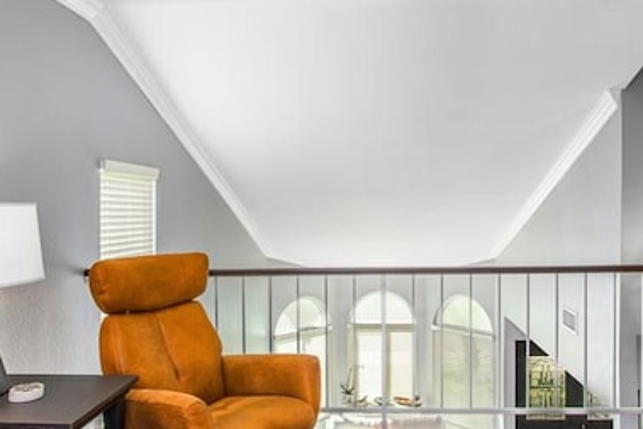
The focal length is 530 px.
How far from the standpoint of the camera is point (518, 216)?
4812 millimetres

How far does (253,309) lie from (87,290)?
3524mm

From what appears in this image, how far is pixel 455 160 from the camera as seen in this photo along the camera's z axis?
4186mm

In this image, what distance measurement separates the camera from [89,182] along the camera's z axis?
10.3 feet

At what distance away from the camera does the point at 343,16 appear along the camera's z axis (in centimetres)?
313

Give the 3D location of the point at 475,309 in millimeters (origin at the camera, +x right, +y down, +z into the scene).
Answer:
(2358, 1442, 7796)

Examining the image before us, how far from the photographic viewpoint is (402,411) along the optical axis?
294 cm

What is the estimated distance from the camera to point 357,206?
193 inches

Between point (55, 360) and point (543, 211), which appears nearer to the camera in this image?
point (55, 360)

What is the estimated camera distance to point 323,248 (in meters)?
5.74

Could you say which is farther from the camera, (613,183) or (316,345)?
(316,345)

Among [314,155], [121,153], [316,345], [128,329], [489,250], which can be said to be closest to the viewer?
[128,329]

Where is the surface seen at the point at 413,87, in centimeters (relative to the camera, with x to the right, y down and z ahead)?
(63, -86, 355)

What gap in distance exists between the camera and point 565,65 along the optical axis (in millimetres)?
3258

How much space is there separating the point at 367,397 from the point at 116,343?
6.48 m

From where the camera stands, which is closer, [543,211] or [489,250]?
[543,211]

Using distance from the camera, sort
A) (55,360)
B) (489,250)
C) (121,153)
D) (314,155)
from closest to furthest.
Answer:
(55,360)
(121,153)
(314,155)
(489,250)

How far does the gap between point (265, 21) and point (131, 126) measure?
109 centimetres

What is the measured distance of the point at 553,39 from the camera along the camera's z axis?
3086mm

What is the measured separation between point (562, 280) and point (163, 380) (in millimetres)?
3517

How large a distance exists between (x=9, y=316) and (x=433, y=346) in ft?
21.7

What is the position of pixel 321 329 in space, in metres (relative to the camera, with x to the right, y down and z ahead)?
(0.04, 1.78, 8.26)

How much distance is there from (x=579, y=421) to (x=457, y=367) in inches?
161
